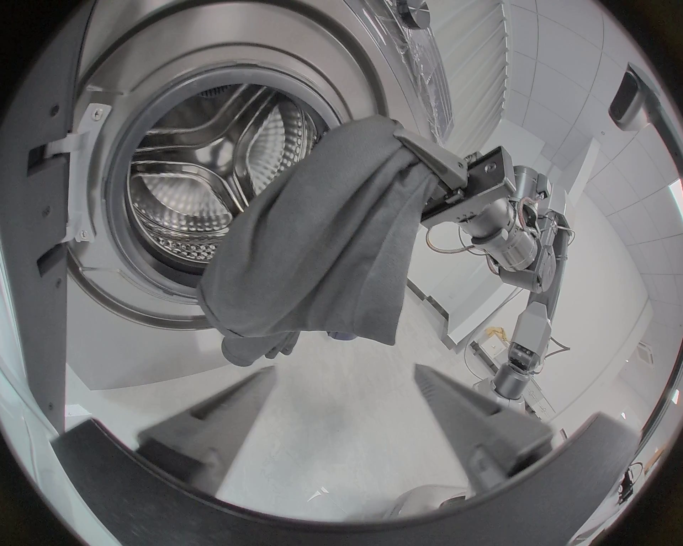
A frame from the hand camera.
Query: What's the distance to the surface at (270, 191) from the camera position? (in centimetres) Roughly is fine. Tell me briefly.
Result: The surface at (270, 191) lies at roughly 13 centimetres from the camera.
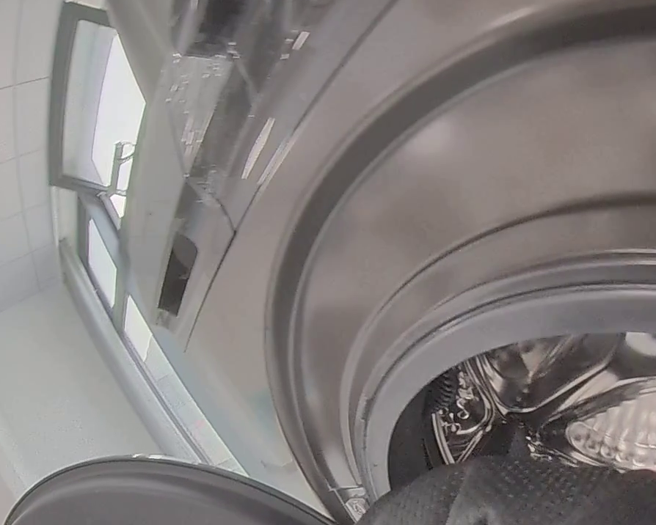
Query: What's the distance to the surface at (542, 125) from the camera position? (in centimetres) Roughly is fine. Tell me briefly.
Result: The surface at (542, 125) lies at roughly 10 centimetres from the camera.
